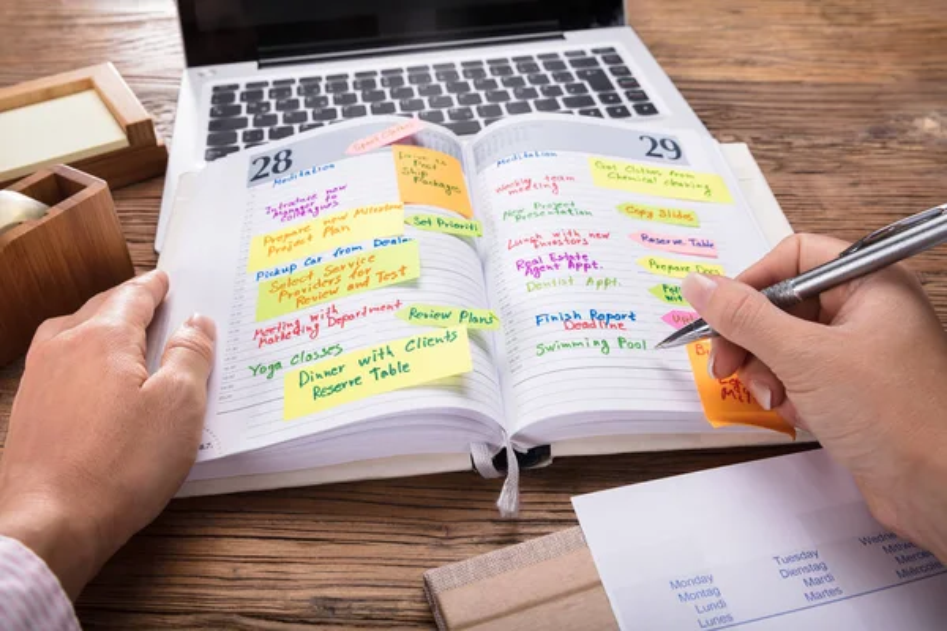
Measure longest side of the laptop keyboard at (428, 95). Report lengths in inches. About 9.3 inches, I think.
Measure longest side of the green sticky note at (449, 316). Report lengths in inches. About 1.7 inches, I think.
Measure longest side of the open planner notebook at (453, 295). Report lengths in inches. About 10.9 inches, I think.
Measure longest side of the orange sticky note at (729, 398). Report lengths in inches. About 2.2 inches, I think.
